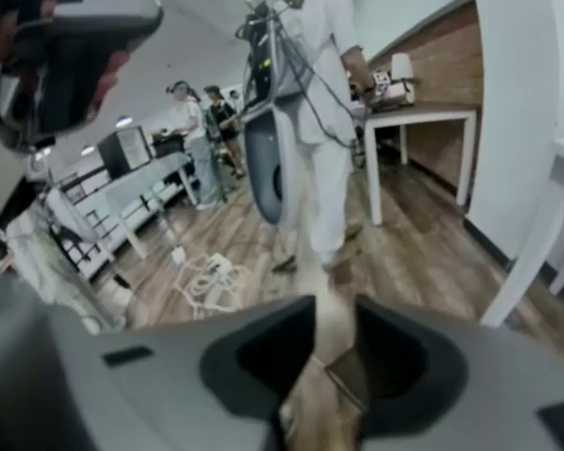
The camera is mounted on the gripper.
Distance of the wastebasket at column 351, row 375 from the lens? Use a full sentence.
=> In camera coordinates, the wastebasket at column 351, row 375 has a depth of 59.1 centimetres.
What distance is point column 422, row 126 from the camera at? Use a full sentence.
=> Along the camera's viewing axis, point column 422, row 126 is 136.0 centimetres out.
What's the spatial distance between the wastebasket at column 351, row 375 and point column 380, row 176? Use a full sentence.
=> Between the wastebasket at column 351, row 375 and point column 380, row 176, the distance is 186.8 centimetres.
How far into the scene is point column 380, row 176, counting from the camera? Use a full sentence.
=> Point column 380, row 176 sits 184.0 centimetres from the camera.
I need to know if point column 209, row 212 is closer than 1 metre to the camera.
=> No.
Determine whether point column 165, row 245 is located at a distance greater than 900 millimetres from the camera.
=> Yes.
